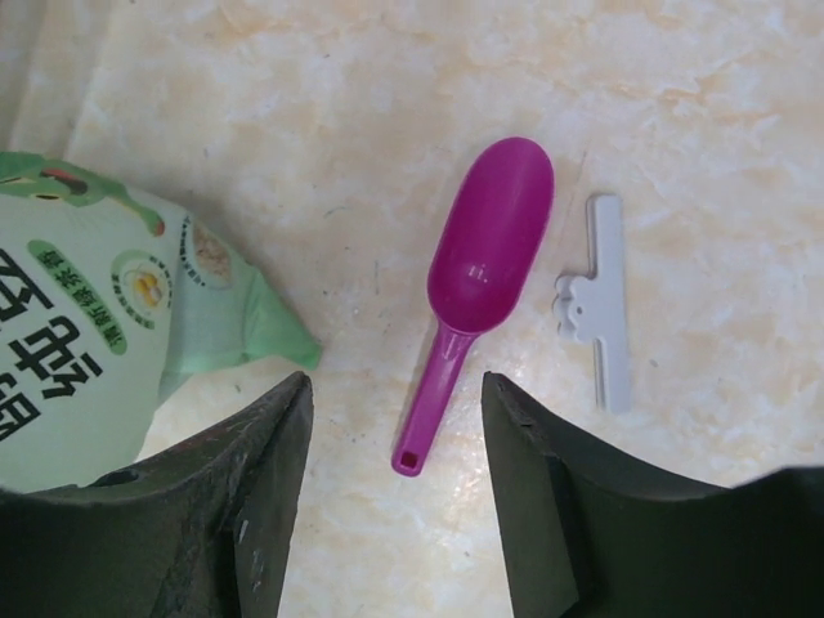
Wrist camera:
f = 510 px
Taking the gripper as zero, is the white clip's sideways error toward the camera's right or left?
right
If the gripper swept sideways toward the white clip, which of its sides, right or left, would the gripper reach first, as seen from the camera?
left
